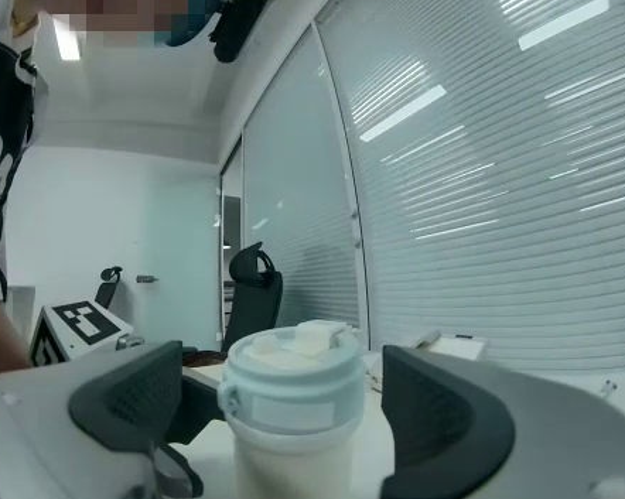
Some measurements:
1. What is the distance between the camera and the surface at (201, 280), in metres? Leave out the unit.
2.13
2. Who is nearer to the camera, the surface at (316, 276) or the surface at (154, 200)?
surface at (316, 276)
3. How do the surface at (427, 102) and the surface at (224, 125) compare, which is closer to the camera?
surface at (427, 102)
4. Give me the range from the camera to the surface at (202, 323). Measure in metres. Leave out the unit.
2.08
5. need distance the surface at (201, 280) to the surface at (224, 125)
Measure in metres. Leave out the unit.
1.93
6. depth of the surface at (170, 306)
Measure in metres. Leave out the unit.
1.90
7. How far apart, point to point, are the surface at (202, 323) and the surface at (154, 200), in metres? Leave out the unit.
1.48
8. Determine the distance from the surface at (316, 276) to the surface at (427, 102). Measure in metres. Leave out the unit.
0.70
